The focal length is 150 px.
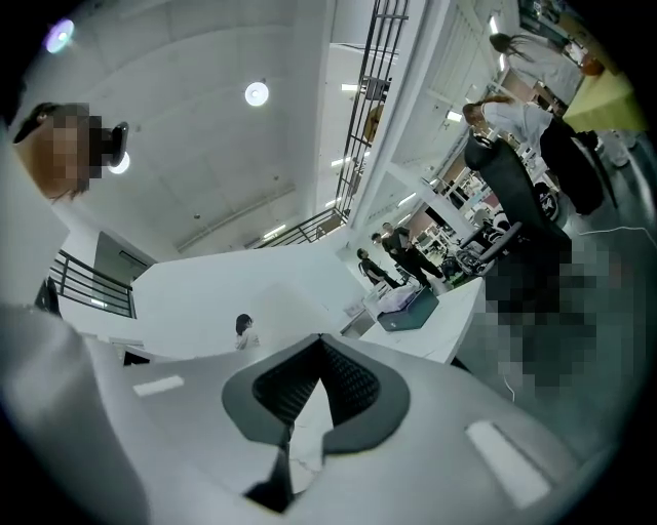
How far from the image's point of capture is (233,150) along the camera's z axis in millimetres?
3567

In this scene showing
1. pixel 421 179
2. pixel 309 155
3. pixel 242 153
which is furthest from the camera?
pixel 309 155

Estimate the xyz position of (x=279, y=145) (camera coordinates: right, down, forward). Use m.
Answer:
(-1.434, -3.672, 4.223)

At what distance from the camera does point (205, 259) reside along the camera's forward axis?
7.789ft

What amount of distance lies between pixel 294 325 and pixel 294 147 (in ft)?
19.06

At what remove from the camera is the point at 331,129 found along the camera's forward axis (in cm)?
406.1

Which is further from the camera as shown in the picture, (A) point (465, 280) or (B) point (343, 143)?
(B) point (343, 143)

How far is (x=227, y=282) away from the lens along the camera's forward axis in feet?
7.24

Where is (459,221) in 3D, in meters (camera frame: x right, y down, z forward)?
(2.224, -0.622, 2.061)

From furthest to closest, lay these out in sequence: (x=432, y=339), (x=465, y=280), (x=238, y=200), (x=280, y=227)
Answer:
(x=280, y=227) → (x=238, y=200) → (x=465, y=280) → (x=432, y=339)

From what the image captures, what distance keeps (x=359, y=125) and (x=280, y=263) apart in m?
3.41

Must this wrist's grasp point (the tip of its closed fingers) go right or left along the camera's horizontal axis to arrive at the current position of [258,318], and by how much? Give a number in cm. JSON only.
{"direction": "left", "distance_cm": 14.3}

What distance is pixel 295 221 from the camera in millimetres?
7608

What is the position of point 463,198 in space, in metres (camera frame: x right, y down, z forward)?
(2.582, -1.140, 2.215)

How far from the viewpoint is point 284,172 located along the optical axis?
524.1cm

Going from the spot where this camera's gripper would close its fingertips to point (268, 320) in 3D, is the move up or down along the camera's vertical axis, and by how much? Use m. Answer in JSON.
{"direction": "down", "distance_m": 0.078}

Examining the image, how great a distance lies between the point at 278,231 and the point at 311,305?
7582 millimetres

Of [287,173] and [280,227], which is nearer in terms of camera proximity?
[287,173]

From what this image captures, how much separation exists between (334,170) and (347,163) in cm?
208.4

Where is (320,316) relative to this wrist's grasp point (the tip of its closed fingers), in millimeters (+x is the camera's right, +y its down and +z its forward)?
(-1, 73, 225)

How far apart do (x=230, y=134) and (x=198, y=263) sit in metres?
3.56

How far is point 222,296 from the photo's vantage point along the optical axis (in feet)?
6.82

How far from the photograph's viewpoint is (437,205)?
2.27m

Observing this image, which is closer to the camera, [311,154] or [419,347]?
[419,347]

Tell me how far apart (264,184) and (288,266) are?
4275mm

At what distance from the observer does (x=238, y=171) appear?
4239 millimetres

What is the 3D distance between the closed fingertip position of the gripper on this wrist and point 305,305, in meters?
0.24
